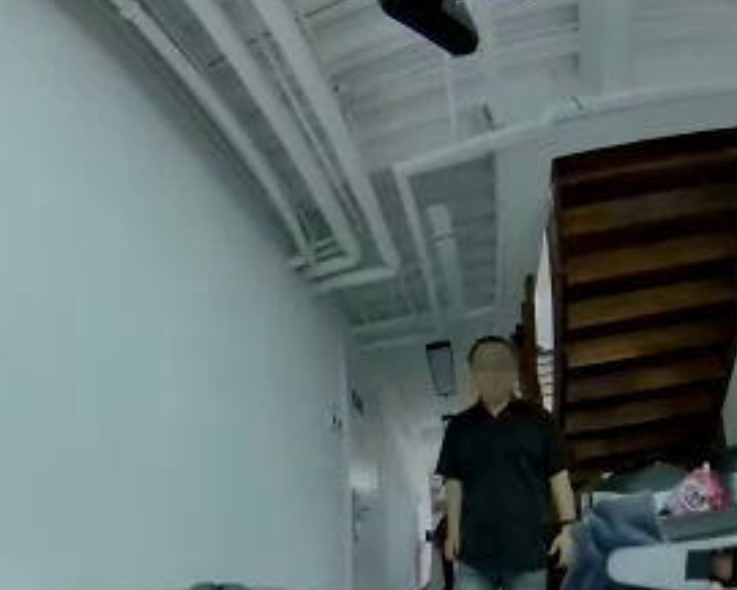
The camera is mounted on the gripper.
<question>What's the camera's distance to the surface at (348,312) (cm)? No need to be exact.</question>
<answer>314</answer>
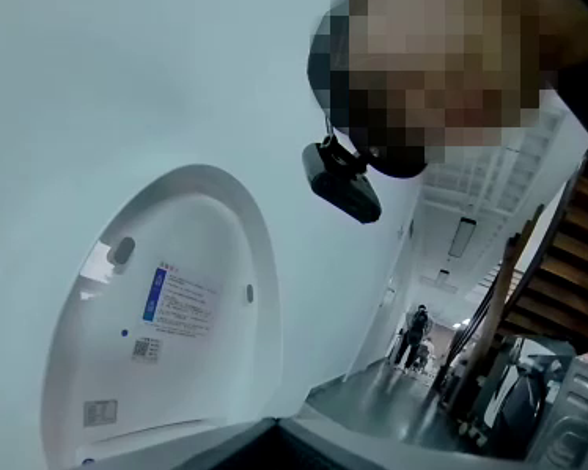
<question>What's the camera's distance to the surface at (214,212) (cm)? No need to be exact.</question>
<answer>41</answer>
